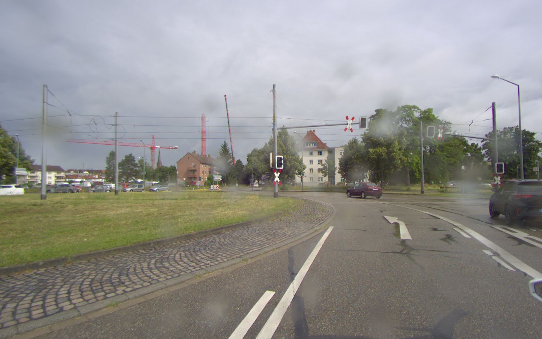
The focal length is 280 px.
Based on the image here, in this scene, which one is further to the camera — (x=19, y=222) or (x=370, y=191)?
(x=370, y=191)

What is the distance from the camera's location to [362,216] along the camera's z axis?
420 inches

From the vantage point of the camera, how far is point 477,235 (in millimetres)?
7204

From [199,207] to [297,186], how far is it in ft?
162

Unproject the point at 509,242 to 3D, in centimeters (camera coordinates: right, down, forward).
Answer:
(740, 215, 871)

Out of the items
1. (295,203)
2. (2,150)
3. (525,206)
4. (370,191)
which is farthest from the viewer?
(2,150)

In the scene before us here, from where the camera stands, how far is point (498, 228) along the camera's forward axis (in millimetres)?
8842

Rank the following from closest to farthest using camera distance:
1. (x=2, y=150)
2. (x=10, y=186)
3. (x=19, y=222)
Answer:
(x=19, y=222), (x=10, y=186), (x=2, y=150)

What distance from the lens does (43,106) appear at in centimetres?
2156

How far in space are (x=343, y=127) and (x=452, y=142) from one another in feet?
127

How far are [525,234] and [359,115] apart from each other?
15934 millimetres

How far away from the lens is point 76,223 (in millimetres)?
7731

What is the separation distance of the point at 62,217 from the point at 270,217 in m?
6.71

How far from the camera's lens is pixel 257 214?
9517 millimetres

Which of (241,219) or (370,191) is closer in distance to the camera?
(241,219)

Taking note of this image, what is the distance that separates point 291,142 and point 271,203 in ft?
138

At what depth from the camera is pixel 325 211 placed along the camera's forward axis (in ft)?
38.0

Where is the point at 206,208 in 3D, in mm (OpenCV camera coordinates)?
(-2736, 1470, 11434)

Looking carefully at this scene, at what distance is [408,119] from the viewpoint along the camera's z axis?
43.7m

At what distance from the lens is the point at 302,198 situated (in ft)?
61.3

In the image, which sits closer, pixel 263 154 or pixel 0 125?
pixel 263 154

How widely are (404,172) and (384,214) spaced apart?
41589 millimetres

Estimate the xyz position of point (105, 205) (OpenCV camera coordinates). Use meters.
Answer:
(-7.47, 1.44, 12.36)
